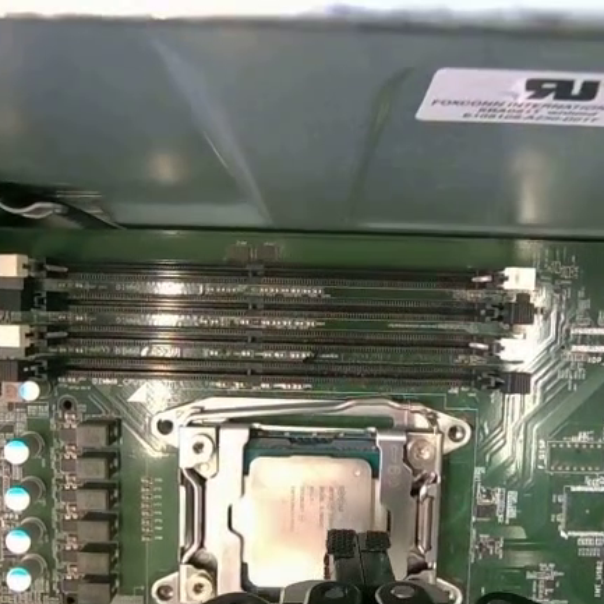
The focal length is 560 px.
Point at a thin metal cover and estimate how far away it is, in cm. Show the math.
Position in the image: (299, 495)
Opposite edges: (233, 521), (371, 521)
Size in pixels = 371 - 233 = 138 px
True size ≈ 4.3 cm
Distance from the camera = focal length × true size / size in pixels = 560 × 4.3 / 138 = 17.4 cm
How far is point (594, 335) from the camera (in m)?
0.178
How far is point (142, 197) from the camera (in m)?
0.143
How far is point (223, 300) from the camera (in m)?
0.174
